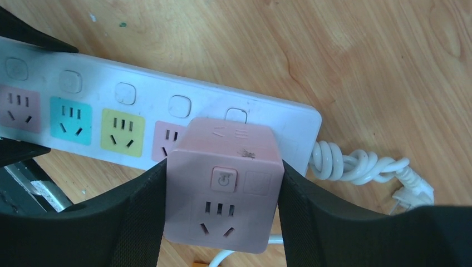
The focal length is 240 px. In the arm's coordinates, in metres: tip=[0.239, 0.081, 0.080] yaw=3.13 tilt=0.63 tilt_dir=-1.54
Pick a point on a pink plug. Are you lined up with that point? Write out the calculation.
Pink plug: at (225, 165)
Going straight down, the gripper lands at: (224, 163)
Offset right in the image ≈ 0.003 m
Offset up in the image ≈ 0.010 m
Image right, in the arm's axes = (cos(yaw), sin(yaw)) = (cos(3.13), sin(3.13)) = (-1.000, 0.012)
Image up, in the arm's axes = (-sin(yaw), cos(yaw)) = (-0.012, -1.000)
Move = offset right * image right + offset up * image up = 0.003 * (-1.000, 0.012) + 0.010 * (-0.012, -1.000) = (-0.003, -0.010) m
Target = tip + move = (0.239, 0.081) + (-0.003, -0.010) = (0.236, 0.071) m
Distance to move = sqrt((-0.003)^2 + (-0.010)^2) = 0.010 m
Lined up (within 0.02 m)? 0.010 < 0.02, so yes
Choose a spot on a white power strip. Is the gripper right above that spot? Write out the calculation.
White power strip: at (84, 103)
Going straight down, the gripper lands at: (224, 163)
Offset right in the image ≈ -0.108 m
Offset up in the image ≈ 0.033 m
Image right, in the arm's axes = (cos(yaw), sin(yaw)) = (cos(3.13), sin(3.13)) = (-1.000, 0.012)
Image up, in the arm's axes = (-sin(yaw), cos(yaw)) = (-0.012, -1.000)
Move = offset right * image right + offset up * image up = -0.108 * (-1.000, 0.012) + 0.033 * (-0.012, -1.000) = (0.108, -0.034) m
Target = tip + move = (0.239, 0.081) + (0.108, -0.034) = (0.347, 0.047) m
Distance to move = sqrt(0.108^2 + (-0.034)^2) = 0.113 m
Lined up (within 0.02 m)? 0.113 >= 0.02, so no
